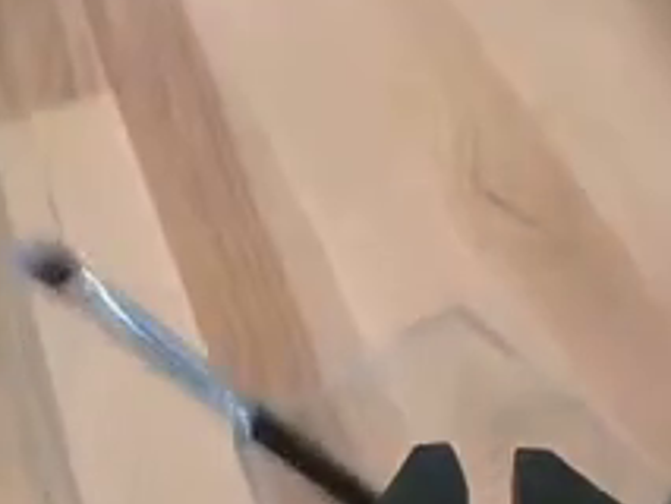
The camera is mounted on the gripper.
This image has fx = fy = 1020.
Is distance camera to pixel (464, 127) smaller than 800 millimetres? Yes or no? Yes.
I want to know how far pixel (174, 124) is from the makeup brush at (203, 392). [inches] About 4.2 inches.
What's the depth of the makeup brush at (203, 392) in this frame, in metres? About 0.281 metres.
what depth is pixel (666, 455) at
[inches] About 10.4 inches.
